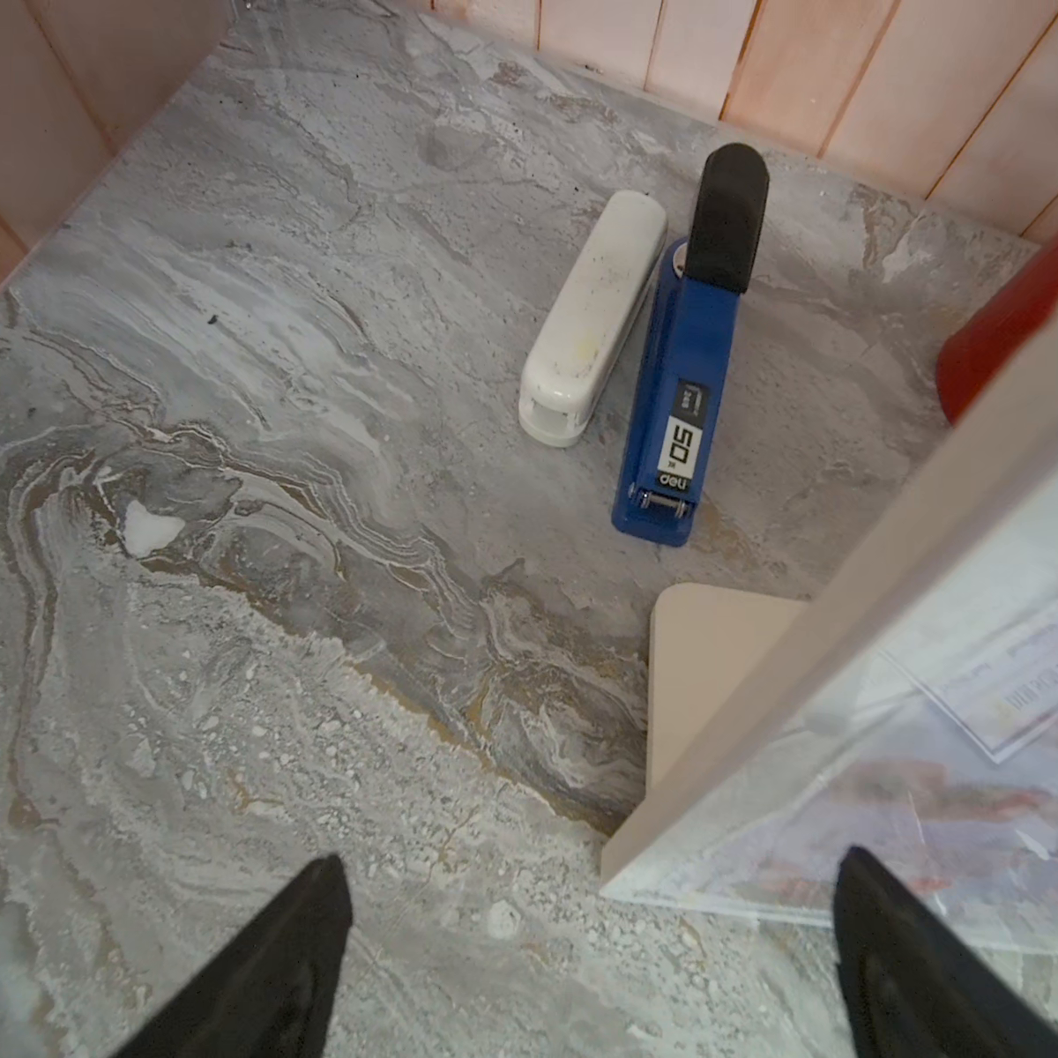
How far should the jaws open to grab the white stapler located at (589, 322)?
approximately 31 millimetres
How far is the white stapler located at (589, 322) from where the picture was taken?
approximately 227 millimetres
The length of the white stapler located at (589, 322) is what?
approximately 109 millimetres
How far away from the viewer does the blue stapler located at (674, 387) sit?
approximately 219 millimetres
